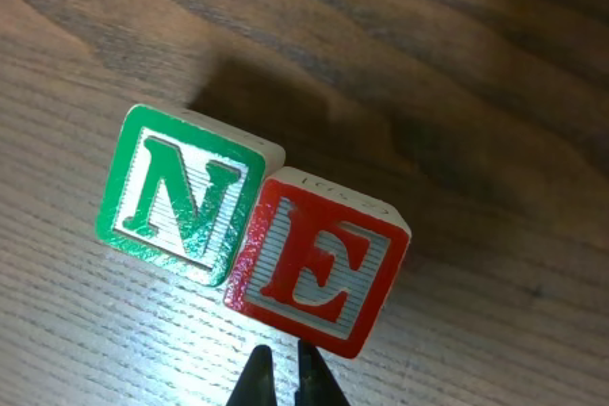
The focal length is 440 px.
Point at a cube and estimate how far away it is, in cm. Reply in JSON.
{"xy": [190, 168], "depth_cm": 8.6}
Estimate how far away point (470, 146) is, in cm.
10.6
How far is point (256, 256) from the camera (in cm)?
8.7
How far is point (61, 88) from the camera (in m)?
0.12
